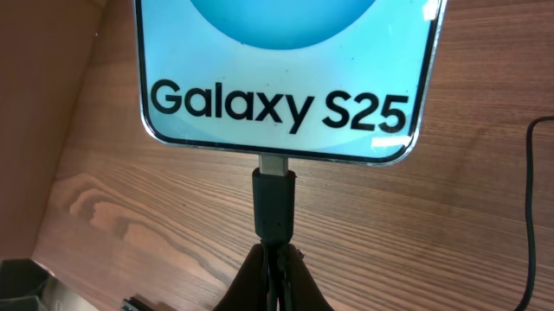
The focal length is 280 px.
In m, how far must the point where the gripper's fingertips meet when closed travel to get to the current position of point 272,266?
0.009

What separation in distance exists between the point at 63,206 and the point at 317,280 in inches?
25.42

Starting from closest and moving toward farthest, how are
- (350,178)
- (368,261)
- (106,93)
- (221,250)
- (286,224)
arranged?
(286,224)
(368,261)
(350,178)
(221,250)
(106,93)

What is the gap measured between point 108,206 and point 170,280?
0.236 m

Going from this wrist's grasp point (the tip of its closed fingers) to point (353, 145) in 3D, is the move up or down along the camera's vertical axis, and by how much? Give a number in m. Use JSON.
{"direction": "up", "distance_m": 0.037}

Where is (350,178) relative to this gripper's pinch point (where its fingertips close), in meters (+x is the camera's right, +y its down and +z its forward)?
(0.097, -0.004, 0.265)

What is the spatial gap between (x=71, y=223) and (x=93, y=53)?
44.6cm

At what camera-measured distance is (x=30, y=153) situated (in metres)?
0.678

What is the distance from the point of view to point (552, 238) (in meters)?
0.261

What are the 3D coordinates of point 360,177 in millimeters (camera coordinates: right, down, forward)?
(109, 29, 355)

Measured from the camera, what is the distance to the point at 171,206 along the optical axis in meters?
0.498

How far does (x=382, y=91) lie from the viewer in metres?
0.063

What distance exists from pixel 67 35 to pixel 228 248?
69.4cm

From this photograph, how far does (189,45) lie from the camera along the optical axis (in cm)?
6.7

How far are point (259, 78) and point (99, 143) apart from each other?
705 millimetres

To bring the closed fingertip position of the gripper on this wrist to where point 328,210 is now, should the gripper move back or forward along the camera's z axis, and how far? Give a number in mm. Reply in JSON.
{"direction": "forward", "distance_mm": 271}

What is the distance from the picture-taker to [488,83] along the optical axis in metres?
0.310

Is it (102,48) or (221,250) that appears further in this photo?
(102,48)

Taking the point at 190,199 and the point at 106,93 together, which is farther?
the point at 106,93

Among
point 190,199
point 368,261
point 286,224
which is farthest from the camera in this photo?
point 190,199

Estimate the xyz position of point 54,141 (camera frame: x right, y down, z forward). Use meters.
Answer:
(-0.566, -0.034, 0.715)

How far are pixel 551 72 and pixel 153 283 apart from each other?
2.016 ft

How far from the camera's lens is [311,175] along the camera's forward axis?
15.20 inches

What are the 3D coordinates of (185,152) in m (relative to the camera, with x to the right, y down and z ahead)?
(-0.161, -0.004, 0.510)

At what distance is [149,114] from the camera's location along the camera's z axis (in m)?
0.074

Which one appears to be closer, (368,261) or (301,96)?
(301,96)

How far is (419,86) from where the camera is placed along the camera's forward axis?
62mm
